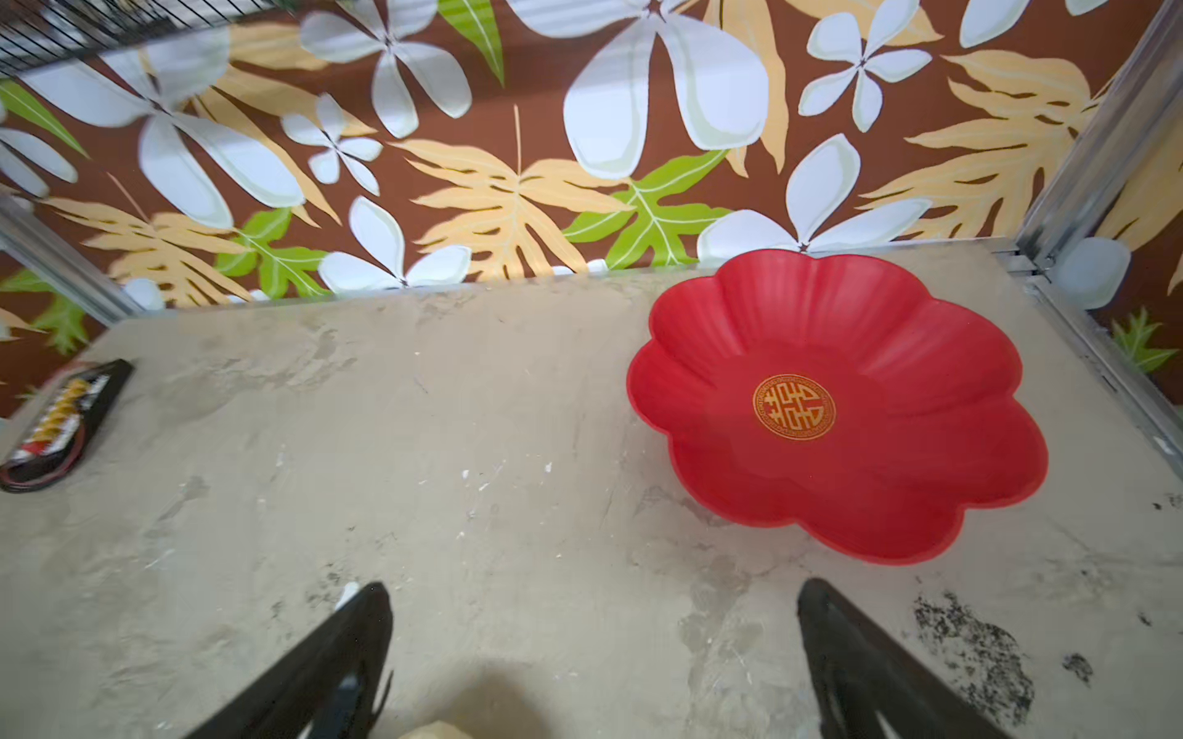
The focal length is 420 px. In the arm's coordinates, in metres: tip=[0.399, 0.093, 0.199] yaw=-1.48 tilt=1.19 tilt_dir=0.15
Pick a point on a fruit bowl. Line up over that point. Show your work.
Fruit bowl: at (897, 358)
Where the gripper would land: (639, 697)
Gap right in the image ≈ 0.224 m
Gap up in the image ≈ 0.198 m
Image right, in the arm's axes = (cos(yaw), sin(yaw)) = (cos(-1.48), sin(-1.48)) = (0.091, -0.996)
Image up, in the arm's axes = (-sin(yaw), cos(yaw)) = (0.996, 0.091)
Move = gap right × image right + gap up × image up = 0.224 × (0.091, -0.996) + 0.198 × (0.996, 0.091) = (0.218, -0.205) m
Target = tip + move = (0.399, 0.093) + (0.218, -0.205) = (0.617, -0.112) m
Distance to move = √(0.218² + (-0.205)²) = 0.299 m
Already lined up (within 0.02 m)? 0.299 ≥ 0.02, so no
